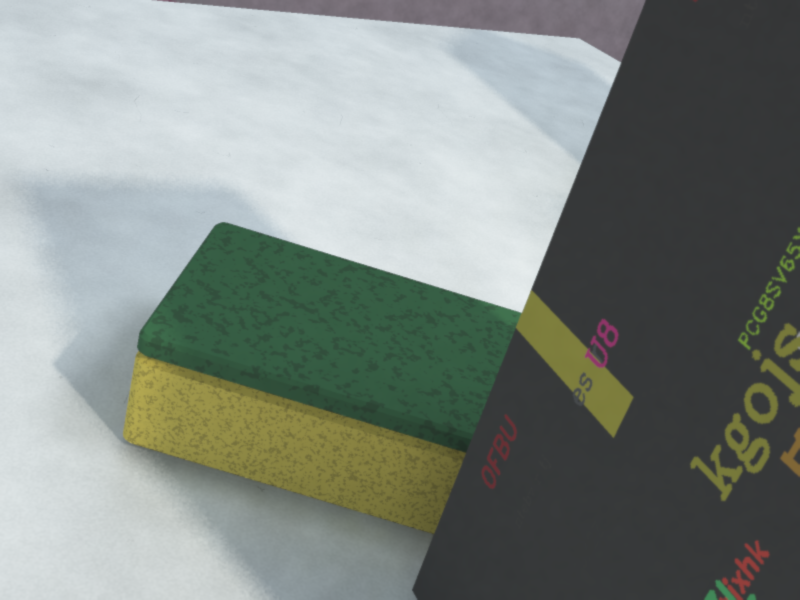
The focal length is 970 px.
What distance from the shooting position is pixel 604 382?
172 millimetres

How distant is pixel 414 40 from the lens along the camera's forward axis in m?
0.640

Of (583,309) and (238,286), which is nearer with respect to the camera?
(583,309)

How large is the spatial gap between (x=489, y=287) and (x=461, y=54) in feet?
1.019

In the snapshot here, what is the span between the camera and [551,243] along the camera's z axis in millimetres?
183

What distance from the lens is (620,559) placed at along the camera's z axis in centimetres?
16.9

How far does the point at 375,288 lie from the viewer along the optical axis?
27.9 centimetres

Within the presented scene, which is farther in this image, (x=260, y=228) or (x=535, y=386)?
(x=260, y=228)

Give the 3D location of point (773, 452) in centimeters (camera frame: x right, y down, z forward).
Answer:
(5.4, 2.2, 14.1)

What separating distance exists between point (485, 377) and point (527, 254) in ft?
0.529

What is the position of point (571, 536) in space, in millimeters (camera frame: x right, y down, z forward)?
(32, 44, 180)

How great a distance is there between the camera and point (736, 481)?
0.482 ft

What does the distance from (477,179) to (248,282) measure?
8.73 inches

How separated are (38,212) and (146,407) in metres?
0.123

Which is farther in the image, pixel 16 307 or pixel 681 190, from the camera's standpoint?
pixel 16 307

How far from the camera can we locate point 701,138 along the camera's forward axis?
0.496 feet

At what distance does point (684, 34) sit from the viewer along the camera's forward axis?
0.154 m
